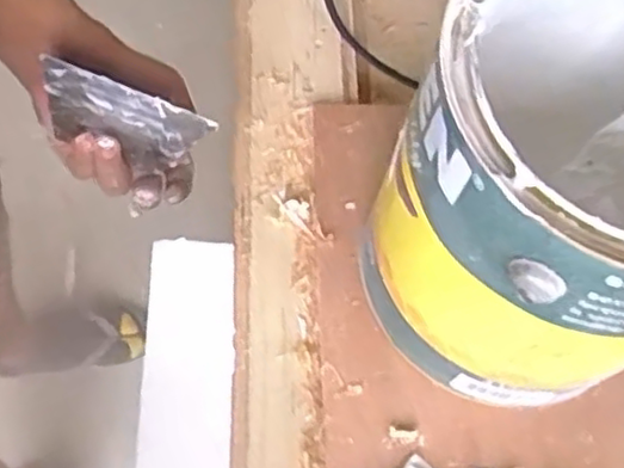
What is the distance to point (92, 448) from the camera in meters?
1.28

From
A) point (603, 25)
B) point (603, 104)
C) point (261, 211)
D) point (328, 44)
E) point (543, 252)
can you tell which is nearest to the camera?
point (543, 252)

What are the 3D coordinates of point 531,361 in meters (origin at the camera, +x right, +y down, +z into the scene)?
(0.099, 0.057, 0.374)

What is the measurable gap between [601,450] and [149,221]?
3.558ft

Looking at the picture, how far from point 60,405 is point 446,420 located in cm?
100.1

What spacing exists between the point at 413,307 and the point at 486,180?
137mm

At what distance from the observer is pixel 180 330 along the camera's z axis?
1.530ft

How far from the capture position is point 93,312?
1365 mm

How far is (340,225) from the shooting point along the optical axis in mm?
492

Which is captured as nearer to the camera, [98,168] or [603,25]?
[603,25]

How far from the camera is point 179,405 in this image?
0.45 meters

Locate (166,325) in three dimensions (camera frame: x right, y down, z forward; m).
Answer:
(-0.087, 0.054, 0.468)

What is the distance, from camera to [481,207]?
0.978 feet

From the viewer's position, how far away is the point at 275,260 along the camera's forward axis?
19.36 inches

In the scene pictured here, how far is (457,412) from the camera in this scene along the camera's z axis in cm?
45.2

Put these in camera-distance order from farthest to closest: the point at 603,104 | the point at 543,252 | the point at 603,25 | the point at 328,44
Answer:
the point at 328,44 → the point at 603,104 → the point at 603,25 → the point at 543,252

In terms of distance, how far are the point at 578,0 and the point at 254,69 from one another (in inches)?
9.05

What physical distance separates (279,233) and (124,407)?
914 mm

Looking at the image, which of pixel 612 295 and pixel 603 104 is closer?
pixel 612 295

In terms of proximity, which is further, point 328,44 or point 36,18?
point 328,44

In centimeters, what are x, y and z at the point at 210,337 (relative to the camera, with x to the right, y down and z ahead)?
(-6.0, 6.0, 46.5)

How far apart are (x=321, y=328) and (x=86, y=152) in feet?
0.65

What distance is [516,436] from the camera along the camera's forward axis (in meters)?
0.45
